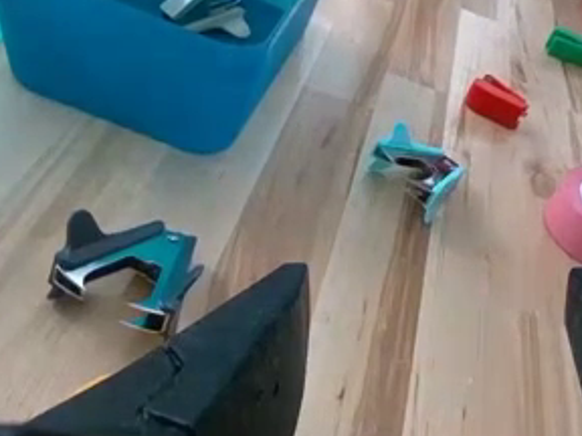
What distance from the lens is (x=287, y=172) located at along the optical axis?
12.93 inches

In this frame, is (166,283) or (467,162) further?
(467,162)

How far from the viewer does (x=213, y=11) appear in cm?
40.9

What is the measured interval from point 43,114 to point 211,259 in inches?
4.34

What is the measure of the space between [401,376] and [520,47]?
1.129ft

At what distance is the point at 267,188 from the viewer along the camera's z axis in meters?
0.32

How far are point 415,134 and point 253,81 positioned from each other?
0.418 ft

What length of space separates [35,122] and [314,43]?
7.28 inches

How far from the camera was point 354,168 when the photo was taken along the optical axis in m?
0.34

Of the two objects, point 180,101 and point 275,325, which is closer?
point 275,325

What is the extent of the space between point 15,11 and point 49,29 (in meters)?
0.01

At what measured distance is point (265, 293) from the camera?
0.311 feet

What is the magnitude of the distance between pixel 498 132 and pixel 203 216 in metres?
0.21

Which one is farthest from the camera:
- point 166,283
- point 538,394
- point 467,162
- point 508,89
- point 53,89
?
point 508,89

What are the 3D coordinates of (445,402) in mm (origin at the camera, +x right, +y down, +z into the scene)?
(61, 73, 255)

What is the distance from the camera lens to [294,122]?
1.180 ft

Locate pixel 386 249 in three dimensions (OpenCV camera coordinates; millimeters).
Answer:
(46, 15, 307)

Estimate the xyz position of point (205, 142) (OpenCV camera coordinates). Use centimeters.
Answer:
(-3.9, -3.6, 31.5)

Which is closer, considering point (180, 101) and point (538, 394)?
point (538, 394)

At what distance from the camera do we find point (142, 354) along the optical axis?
24.3 centimetres

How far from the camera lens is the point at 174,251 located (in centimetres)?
25.7

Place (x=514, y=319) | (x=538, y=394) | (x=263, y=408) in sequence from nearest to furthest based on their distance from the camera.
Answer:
(x=263, y=408), (x=538, y=394), (x=514, y=319)

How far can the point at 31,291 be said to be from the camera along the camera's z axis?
25.1 centimetres
